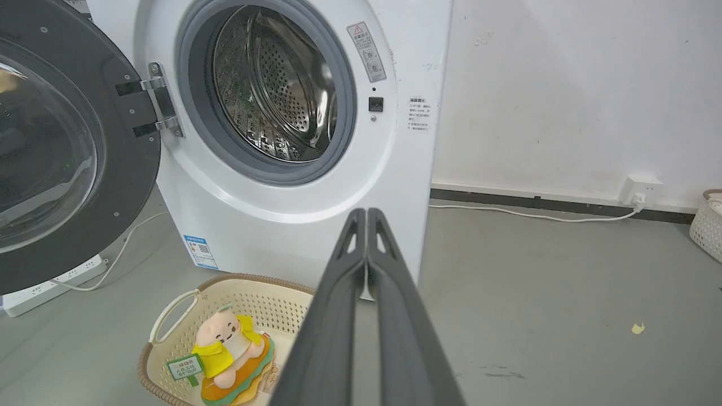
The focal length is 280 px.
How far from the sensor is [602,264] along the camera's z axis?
754 mm

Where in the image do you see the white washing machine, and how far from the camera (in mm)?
(271, 226), 599 mm

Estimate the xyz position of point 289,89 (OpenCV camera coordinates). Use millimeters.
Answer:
(-206, -325, 810)

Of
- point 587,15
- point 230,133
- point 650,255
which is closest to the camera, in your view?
point 230,133

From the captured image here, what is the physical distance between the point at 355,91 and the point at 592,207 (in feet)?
3.140

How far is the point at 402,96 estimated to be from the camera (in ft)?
1.291

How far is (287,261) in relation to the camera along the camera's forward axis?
646mm

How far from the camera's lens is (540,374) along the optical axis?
527 millimetres

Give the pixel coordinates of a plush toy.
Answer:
(228,349)

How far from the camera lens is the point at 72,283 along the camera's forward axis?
2.455 ft

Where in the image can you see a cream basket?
(170,321)

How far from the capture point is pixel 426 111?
39.5 cm

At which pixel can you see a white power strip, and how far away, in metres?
[49,286], 0.717 metres

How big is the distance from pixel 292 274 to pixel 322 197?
0.241 meters

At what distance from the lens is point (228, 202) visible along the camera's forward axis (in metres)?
0.598

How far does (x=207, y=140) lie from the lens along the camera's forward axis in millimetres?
546

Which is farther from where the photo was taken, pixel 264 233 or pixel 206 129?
pixel 264 233

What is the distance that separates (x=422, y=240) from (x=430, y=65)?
0.980 feet

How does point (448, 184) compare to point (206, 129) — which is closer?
point (206, 129)

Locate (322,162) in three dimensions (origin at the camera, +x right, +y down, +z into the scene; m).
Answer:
(-0.068, -0.068, 0.505)

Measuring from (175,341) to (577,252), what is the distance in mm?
1027
